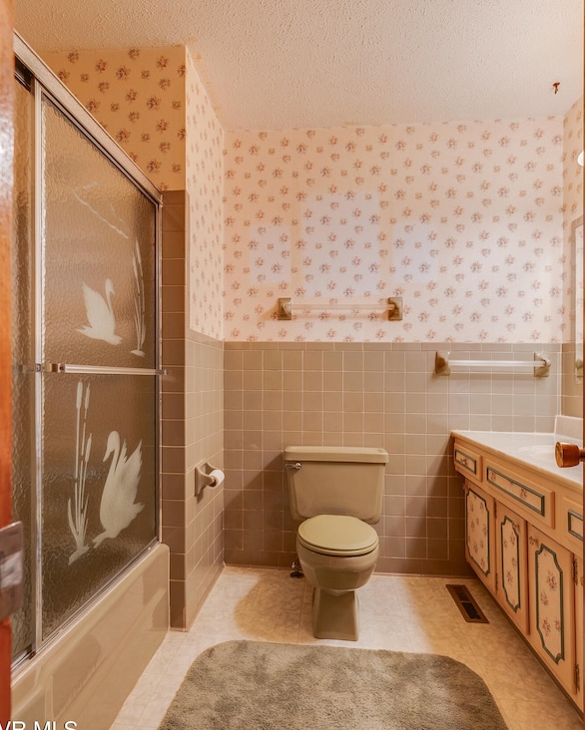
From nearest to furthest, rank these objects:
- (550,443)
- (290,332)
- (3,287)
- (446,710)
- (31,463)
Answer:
(3,287), (31,463), (446,710), (550,443), (290,332)

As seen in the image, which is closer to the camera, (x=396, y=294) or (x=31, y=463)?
(x=31, y=463)

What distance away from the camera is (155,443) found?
6.19ft

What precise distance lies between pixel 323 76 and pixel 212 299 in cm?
118

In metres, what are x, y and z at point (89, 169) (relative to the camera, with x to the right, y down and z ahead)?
(-0.63, -0.61, 1.40)

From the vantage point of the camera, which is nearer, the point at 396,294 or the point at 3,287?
the point at 3,287

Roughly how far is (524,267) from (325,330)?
1.12 m

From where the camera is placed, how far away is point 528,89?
216 centimetres

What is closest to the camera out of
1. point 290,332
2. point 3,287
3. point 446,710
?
point 3,287

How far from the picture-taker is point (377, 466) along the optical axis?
2.23m

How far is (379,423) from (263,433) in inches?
25.7

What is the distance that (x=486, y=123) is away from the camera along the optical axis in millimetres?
2419

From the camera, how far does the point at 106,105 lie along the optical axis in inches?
77.5

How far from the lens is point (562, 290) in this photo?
2.38 metres

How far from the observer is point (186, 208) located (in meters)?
1.92

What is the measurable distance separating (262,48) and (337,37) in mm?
324

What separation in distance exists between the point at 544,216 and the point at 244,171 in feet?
5.46

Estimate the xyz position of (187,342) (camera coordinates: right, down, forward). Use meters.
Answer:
(-0.45, -0.10, 1.93)

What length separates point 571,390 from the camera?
7.39 ft

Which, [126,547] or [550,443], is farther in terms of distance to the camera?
[550,443]

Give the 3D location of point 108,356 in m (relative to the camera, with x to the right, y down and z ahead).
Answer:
(-0.61, -0.03, 1.50)

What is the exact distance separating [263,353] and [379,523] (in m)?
1.14

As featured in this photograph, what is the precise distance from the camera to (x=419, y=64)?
1996mm
